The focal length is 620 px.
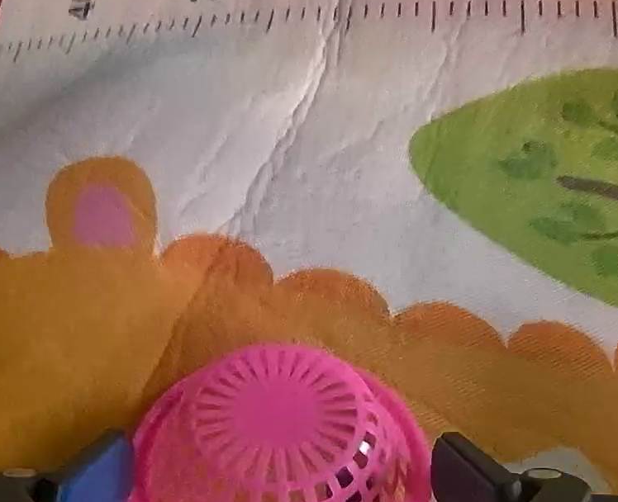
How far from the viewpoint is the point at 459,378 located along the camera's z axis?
0.19 metres

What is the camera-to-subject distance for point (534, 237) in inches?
9.65

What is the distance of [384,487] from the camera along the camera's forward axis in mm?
125

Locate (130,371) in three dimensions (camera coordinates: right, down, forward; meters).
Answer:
(-0.053, 0.036, 0.175)

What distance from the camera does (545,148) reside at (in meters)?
0.28

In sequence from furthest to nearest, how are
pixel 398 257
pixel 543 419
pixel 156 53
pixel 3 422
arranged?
pixel 156 53, pixel 398 257, pixel 543 419, pixel 3 422

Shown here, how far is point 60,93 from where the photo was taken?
1.086 feet

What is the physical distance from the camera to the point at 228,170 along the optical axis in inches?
9.85

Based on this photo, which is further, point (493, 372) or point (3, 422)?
point (493, 372)

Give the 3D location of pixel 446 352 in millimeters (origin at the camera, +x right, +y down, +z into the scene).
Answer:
(45, 33, 196)

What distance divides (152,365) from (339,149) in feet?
0.45

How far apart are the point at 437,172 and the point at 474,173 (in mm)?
18

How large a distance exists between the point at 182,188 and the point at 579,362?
160 millimetres

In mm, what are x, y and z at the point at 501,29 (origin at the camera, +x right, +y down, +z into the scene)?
(103, -119, 304)

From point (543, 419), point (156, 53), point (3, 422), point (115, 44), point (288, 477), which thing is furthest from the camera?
point (115, 44)

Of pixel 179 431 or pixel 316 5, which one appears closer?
pixel 179 431

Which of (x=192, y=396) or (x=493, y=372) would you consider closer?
(x=192, y=396)

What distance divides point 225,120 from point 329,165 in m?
0.05

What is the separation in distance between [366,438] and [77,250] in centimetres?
12.4

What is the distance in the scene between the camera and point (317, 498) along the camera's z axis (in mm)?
120

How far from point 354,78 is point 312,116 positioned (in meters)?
0.04

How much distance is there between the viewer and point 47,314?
18.1 centimetres

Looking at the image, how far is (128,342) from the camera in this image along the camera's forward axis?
181 millimetres
